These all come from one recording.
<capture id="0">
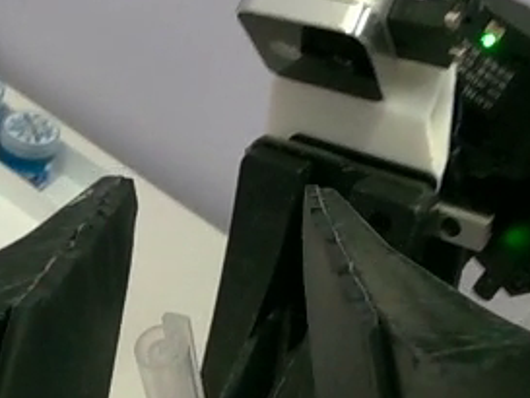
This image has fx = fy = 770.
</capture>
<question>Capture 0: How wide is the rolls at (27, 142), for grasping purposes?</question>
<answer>0.069m.</answer>
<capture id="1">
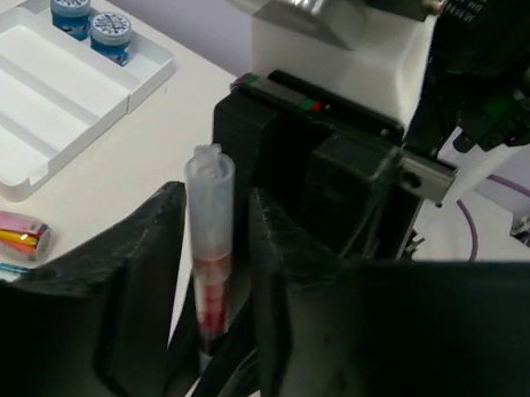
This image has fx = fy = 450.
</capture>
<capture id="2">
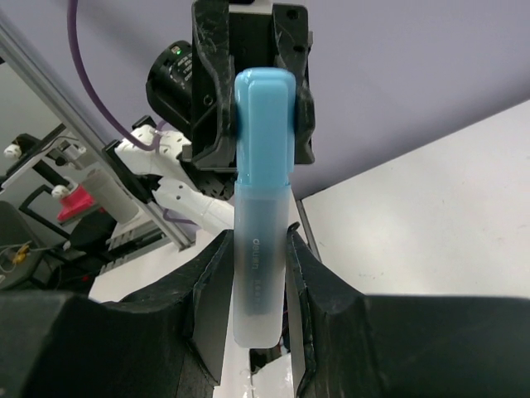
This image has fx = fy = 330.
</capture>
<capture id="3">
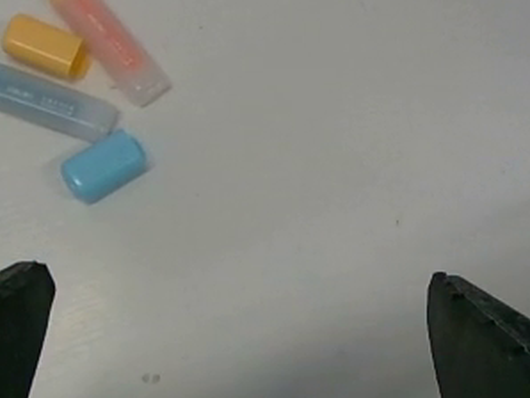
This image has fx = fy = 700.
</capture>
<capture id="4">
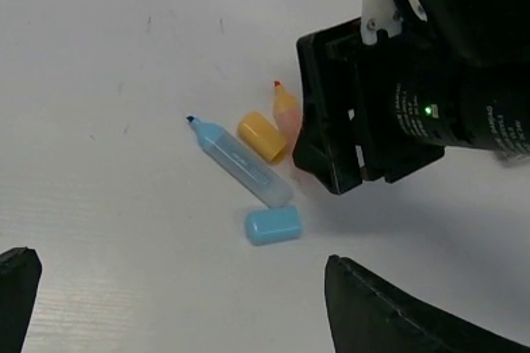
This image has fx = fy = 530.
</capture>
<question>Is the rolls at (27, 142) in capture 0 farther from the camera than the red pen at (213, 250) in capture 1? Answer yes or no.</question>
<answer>Yes.</answer>
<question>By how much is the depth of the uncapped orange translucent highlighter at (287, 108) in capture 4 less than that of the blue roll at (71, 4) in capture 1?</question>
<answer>0.289m.</answer>
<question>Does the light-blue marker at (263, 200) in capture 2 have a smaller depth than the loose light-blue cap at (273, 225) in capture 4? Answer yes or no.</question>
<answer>Yes.</answer>
